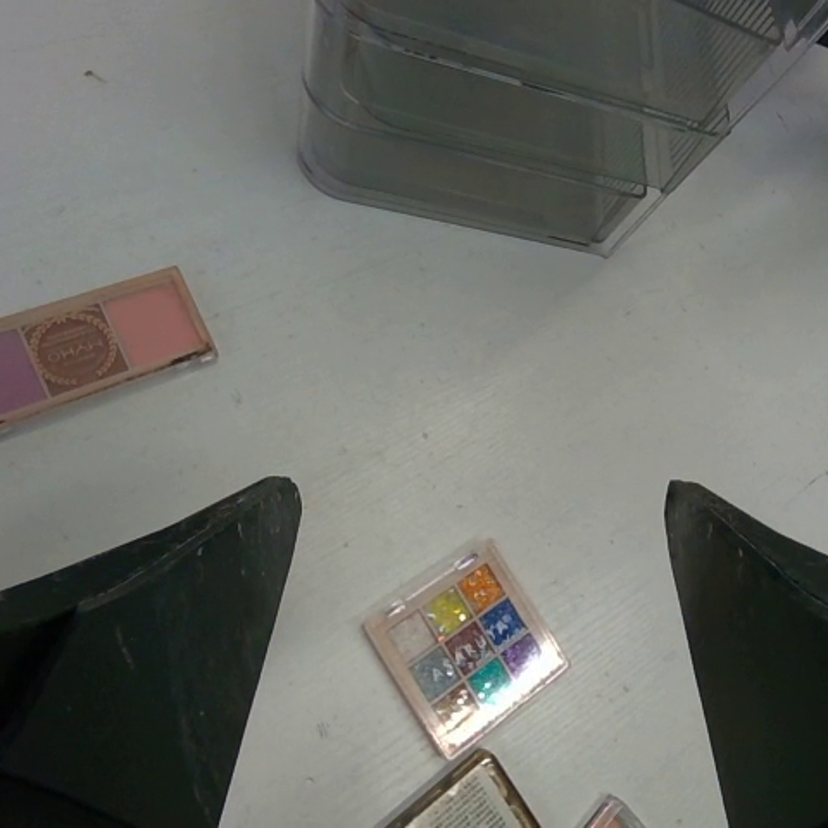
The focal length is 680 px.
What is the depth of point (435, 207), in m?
0.353
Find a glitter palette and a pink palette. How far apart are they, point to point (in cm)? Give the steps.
Glitter palette: at (468, 651), depth ≈ 30.9 cm
Pink palette: at (35, 361), depth ≈ 28.4 cm
Offset in the image plane ≈ 22.4 cm
Depth offset = 30.9 - 28.4 = 2.5 cm
Total distance = √(offset in the image plane² + depth offset²) = √(22.4² + 2.5²) = 22.5 cm
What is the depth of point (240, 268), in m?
0.329
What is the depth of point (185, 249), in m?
0.323
